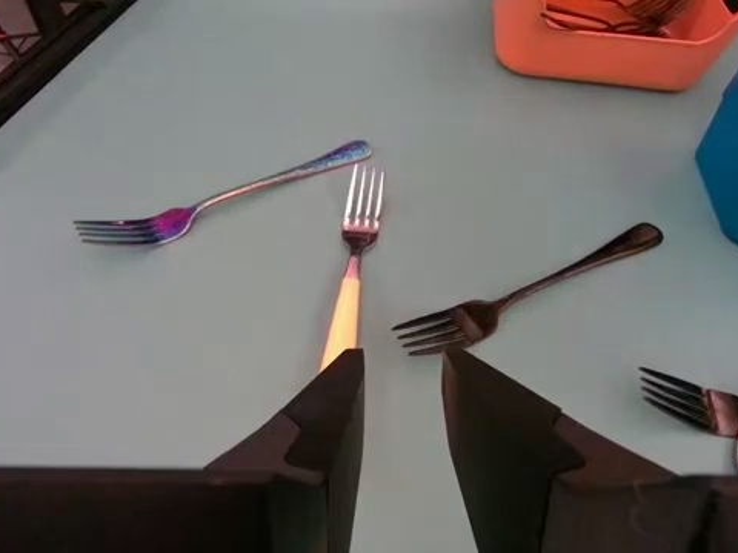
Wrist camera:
Q1. A vertical partition drawn in the image halfway between the iridescent fork at column 151, row 231 and the dark utensil at column 458, row 324 splits the picture in two. Which part holds the iridescent fork at column 151, row 231: left or right?
A1. Left

Q2. When the iridescent fork at column 151, row 231 and the dark utensil at column 458, row 324 are slid together sideways, which edge of the dark utensil at column 458, row 324 makes contact, right or left?
A2. Left

Q3. Which is nearer to bumping into the bottom border of the picture: the dark utensil at column 458, row 324 or the iridescent fork at column 151, row 231?
A3. The dark utensil

